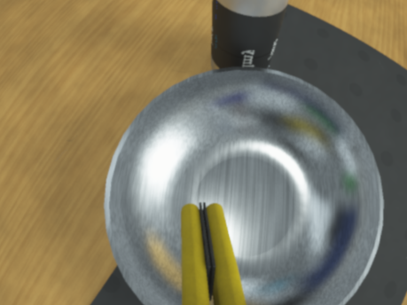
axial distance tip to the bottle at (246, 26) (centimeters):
8.2
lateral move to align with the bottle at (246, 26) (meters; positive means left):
-0.033
